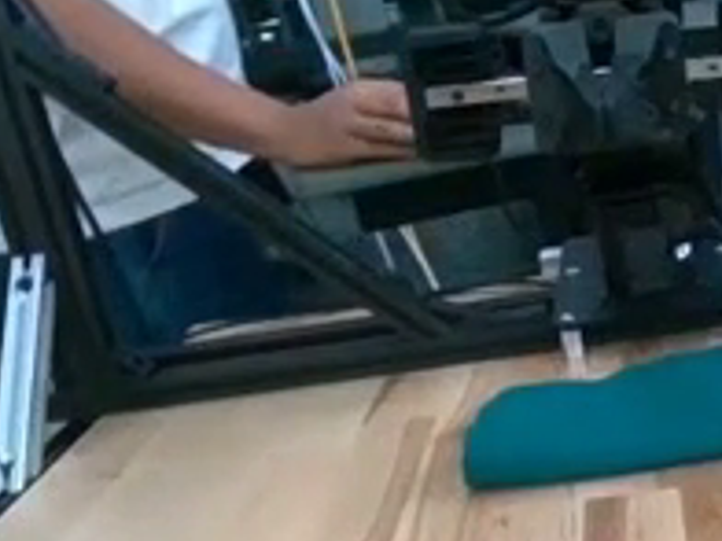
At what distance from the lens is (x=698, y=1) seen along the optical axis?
580 mm

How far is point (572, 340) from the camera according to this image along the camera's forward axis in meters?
0.718

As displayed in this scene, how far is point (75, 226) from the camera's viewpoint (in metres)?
0.788

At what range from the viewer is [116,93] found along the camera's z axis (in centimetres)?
75.9

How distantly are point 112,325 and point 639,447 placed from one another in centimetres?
37.8

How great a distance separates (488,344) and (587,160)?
13.0 cm

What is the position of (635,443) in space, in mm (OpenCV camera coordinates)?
(131, 83, 561)

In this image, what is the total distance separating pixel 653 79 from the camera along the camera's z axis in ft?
1.840

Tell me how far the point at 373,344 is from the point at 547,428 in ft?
0.647

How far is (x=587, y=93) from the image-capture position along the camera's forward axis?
558 mm

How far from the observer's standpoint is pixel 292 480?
0.634m

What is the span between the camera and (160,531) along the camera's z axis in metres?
0.607

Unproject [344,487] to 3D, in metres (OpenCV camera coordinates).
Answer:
(-0.007, 0.108, 0.609)

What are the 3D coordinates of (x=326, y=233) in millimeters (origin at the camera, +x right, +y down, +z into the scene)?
(-17, -21, 764)

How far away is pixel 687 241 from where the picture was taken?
2.414 feet

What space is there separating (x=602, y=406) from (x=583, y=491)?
0.082 m
